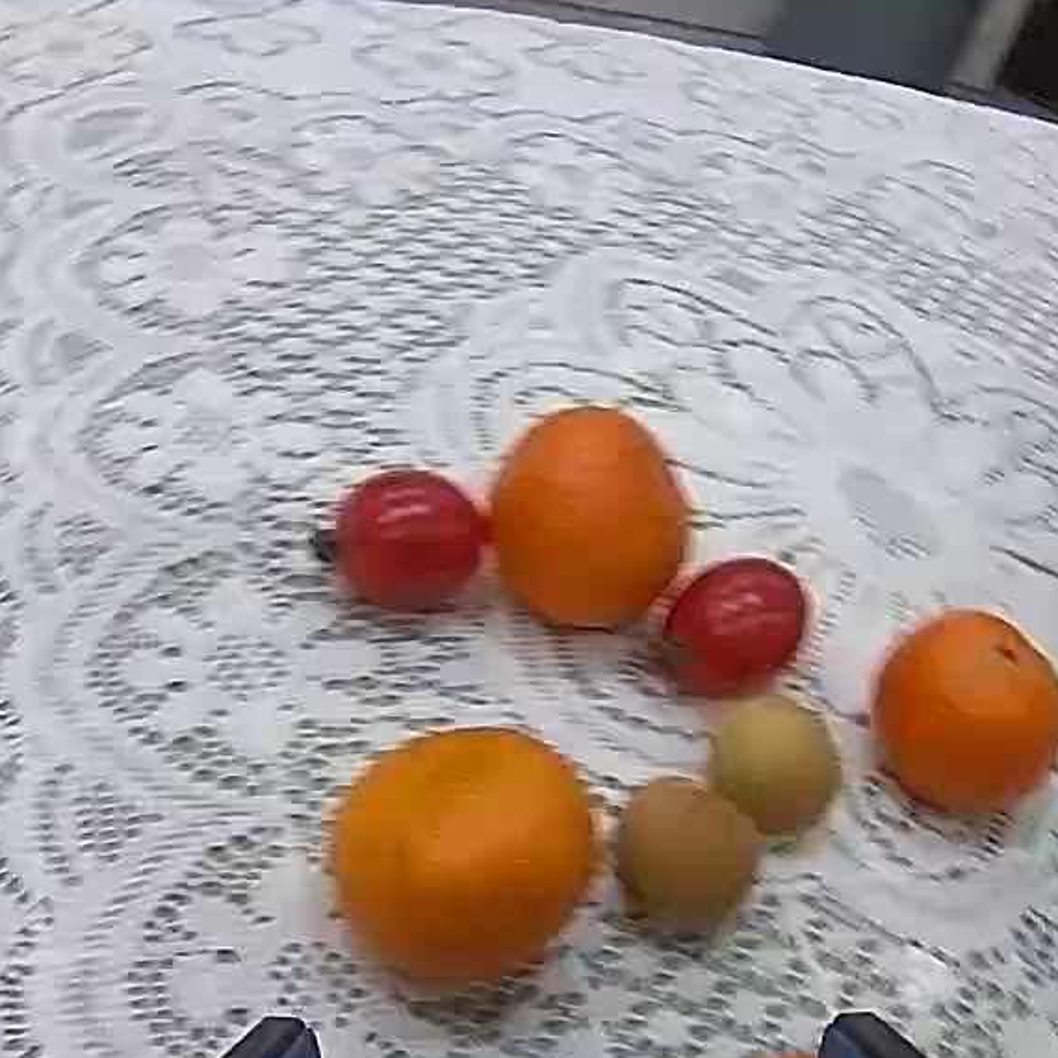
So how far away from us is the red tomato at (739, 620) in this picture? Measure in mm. About 292 mm from the camera.
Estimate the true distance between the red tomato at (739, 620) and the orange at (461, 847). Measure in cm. The distance is about 9.8 cm.
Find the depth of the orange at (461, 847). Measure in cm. Somewhere near 22.1 cm.
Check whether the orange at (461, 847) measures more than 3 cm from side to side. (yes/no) Yes.
